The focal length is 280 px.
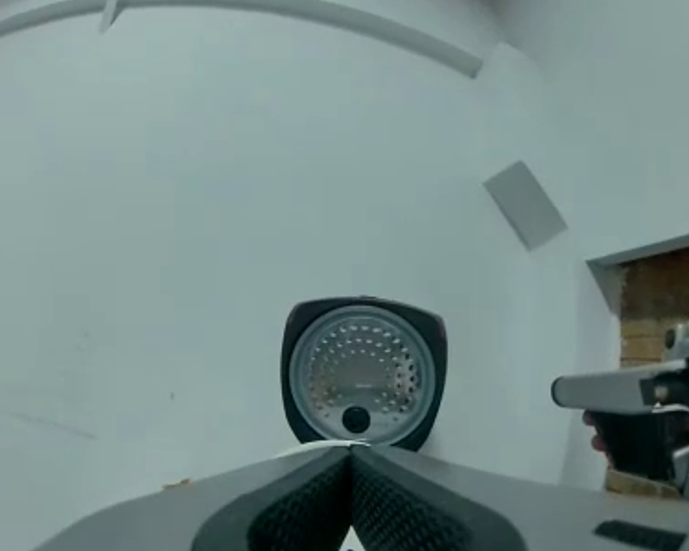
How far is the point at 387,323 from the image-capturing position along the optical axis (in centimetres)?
41.8

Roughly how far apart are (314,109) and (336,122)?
64mm

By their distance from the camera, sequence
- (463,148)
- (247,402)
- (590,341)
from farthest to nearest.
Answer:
(463,148)
(590,341)
(247,402)

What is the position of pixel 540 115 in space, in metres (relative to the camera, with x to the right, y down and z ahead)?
(0.545, -0.474, 0.652)

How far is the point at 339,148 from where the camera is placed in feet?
2.102

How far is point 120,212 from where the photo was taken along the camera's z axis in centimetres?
48.6

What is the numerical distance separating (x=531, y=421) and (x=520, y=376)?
0.121 meters

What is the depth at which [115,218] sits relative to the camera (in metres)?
0.481

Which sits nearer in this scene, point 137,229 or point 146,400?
point 146,400

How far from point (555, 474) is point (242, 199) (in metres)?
0.946

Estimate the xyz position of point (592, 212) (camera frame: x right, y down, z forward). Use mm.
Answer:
(624, -182, 569)

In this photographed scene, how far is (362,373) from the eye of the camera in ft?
1.371

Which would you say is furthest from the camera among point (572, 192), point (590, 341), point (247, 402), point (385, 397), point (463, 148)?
point (463, 148)

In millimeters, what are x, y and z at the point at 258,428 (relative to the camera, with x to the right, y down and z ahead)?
(-165, 286, 463)

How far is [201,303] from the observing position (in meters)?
0.493

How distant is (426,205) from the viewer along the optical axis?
667 millimetres

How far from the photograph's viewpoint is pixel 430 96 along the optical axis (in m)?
0.763

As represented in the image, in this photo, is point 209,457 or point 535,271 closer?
point 209,457

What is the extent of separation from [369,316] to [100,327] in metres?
0.512

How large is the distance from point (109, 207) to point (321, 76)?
60.1 cm

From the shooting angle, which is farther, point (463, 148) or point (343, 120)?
point (463, 148)

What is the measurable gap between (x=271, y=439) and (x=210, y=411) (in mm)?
128

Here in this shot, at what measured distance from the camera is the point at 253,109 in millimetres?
608
